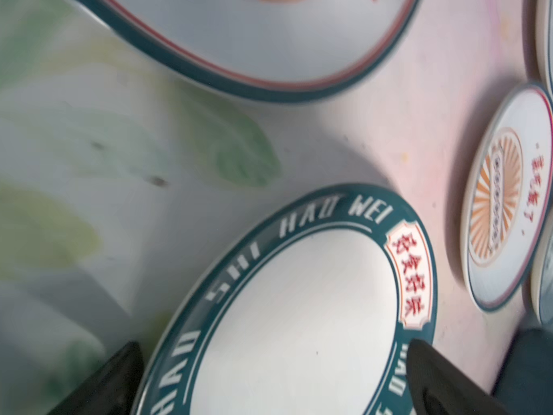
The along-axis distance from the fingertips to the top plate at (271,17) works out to 5.8 centimetres.
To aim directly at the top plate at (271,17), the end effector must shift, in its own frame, up.
